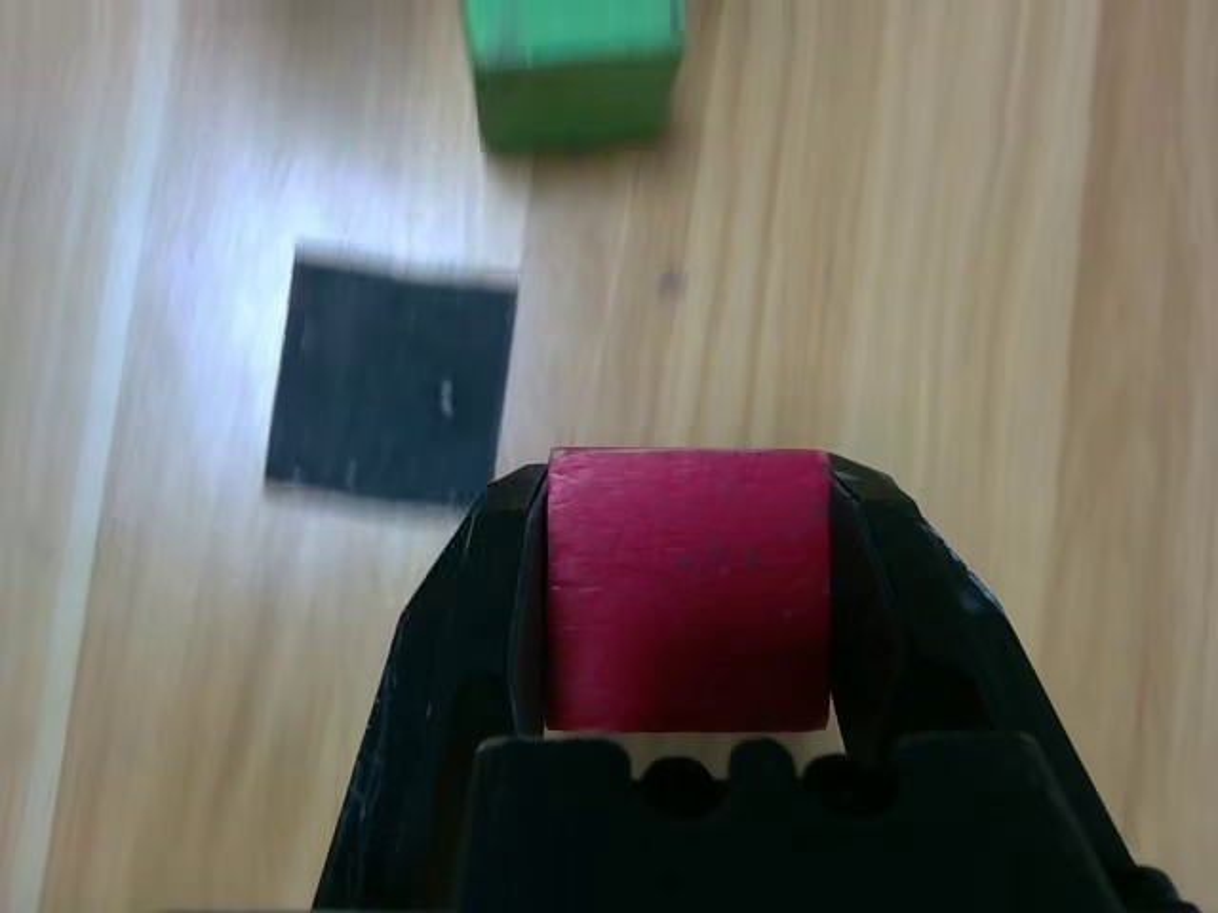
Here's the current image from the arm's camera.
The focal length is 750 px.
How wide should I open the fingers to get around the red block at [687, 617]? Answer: 3.9 cm.
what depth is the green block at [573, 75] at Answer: 14.1 cm.
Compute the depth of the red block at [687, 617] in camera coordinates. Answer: 10.5 cm.
